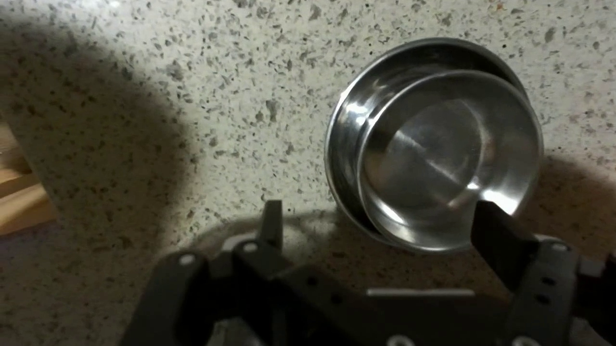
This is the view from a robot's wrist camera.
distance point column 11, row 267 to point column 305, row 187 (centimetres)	21
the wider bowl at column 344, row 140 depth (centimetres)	23
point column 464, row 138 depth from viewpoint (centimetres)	24
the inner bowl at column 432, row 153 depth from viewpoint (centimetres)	24
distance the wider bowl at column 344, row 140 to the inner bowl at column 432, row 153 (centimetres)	6
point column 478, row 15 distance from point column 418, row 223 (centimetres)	14
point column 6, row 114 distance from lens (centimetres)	21
